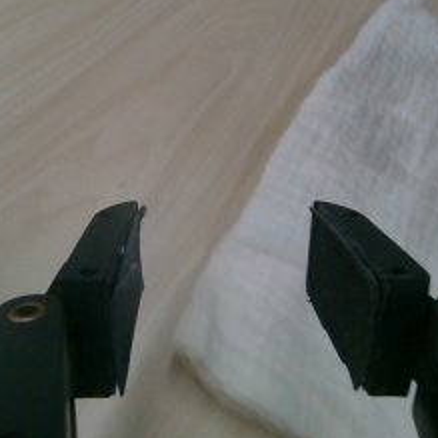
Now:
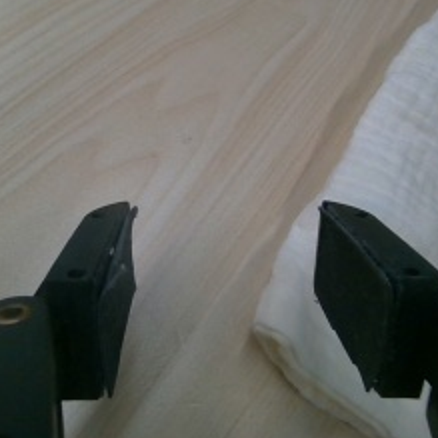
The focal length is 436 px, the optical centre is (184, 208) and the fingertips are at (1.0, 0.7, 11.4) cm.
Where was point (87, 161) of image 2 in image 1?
[34, 207]
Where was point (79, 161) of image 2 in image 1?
[27, 208]
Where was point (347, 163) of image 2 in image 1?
[256, 197]
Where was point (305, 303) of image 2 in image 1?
[215, 323]
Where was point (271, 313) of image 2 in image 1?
[186, 333]
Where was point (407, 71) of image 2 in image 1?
[311, 112]
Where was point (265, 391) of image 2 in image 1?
[186, 398]
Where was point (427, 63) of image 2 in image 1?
[330, 103]
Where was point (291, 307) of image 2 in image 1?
[202, 327]
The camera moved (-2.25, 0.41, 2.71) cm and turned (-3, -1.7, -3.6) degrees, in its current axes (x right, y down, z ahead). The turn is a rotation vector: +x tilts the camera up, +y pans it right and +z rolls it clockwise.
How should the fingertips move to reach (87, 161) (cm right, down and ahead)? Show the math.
Same point in image 1: (34, 207)
Lens distortion: small
With the camera's turn undone = (34, 207) rotated by (3, 1.7, 3.6) degrees = (49, 175)
Shift in x = 49 - 87 = -38 px
Pixels from centre = 49 - 184 = -135 px
Depth = (focal length * move right - pixels from centre * move ahead) / shift = (436 * (-2.25) - (-135) * 2.71) / (-38) = (-981 - (-365.85)) / (-38) = -615.15 / (-38) = 16.2 cm
Right of the camera = (x - centre x) * depth / focal length = (87 - 184) * 16.2 / 436 = -3.6 cm
Down from the camera = (y - centre y) * depth / focal length = (161 - 208) * 16.2 / 436 = -1.7 cm
Offset = (right, down, depth) - fingertips = (-3.6, -1.7, 16.2) - (1.0, 0.7, 11.4) = (-4.6, -2.4, 4.8) cm
If I closed now, would that point be between the fingertips? no
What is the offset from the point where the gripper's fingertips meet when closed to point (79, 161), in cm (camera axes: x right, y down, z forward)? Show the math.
Same point in image 1: (27, 208)
Lens distortion: small
With the camera's turn undone = (27, 208) rotated by (3, 1.7, 3.6) degrees = (42, 176)
Shift in x = 42 - 79 = -37 px
Pixels from centre = 42 - 184 = -142 px
Depth = (focal length * move right - pixels from centre * move ahead) / shift = (436 * (-2.25) - (-142) * 2.71) / (-37) = (-981 - (-384.82)) / (-37) = -596.18 / (-37) = 16.1 cm
Right of the camera = (x - centre x) * depth / focal length = (79 - 184) * 16.1 / 436 = -3.9 cm
Down from the camera = (y - centre y) * depth / focal length = (161 - 208) * 16.1 / 436 = -1.7 cm
Offset = (right, down, depth) - fingertips = (-3.9, -1.7, 16.1) - (1.0, 0.7, 11.4) = (-4.9, -2.4, 4.7) cm
If I closed now, would that point be between the fingertips? no
